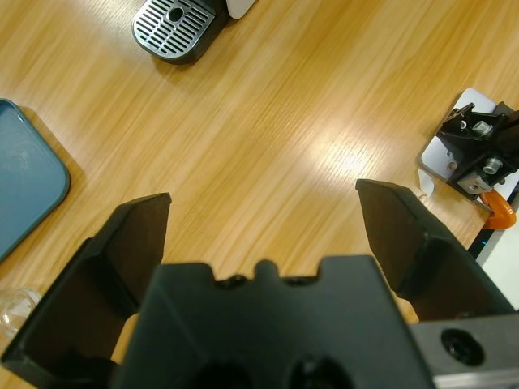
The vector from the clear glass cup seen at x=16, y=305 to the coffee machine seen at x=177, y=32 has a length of 38 centimeters.
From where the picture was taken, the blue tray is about 30 centimeters away.
